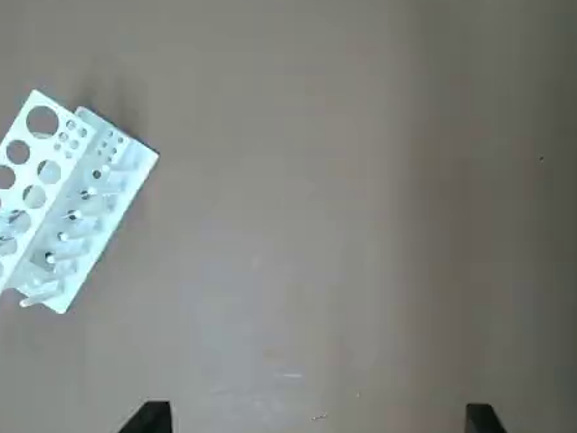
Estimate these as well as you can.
**Would a 20 cm advance of the TCP along its approach vector fall short of the rack at pixel (42, 222)? (yes/no)**
Yes.

**How far should the hand move laterally to line up with the rack at pixel (42, 222), in centimetres? Roughly is fine.**
29 left

